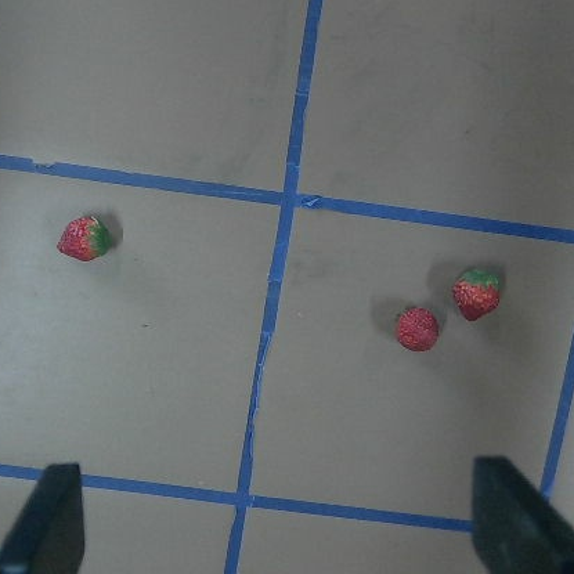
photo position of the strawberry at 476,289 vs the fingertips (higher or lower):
higher
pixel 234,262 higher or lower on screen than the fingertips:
higher
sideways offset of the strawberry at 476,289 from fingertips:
16.4 centimetres to the right
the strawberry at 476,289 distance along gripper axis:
29.9 centimetres
